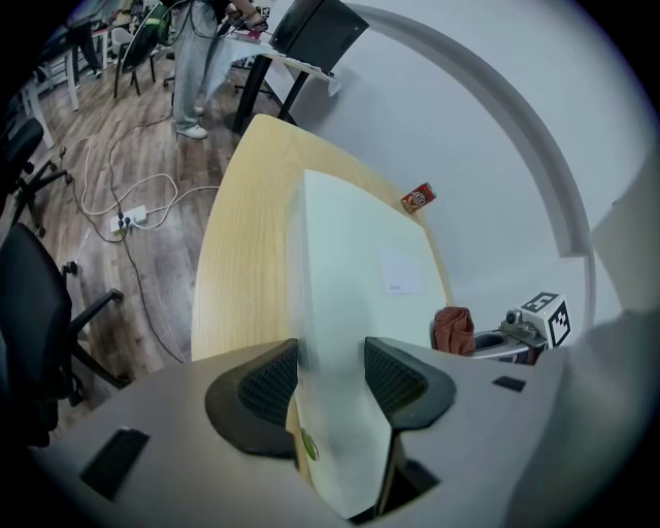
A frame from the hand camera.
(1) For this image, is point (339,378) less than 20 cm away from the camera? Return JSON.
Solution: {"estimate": true}
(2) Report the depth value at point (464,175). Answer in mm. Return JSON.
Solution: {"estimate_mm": 664}
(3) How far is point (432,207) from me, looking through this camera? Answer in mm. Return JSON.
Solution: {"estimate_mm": 860}
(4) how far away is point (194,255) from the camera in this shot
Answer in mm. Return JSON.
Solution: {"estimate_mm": 669}
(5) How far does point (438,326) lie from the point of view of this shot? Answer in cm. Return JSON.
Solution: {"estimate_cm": 17.1}
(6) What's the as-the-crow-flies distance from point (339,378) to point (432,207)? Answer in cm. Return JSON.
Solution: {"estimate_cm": 108.7}
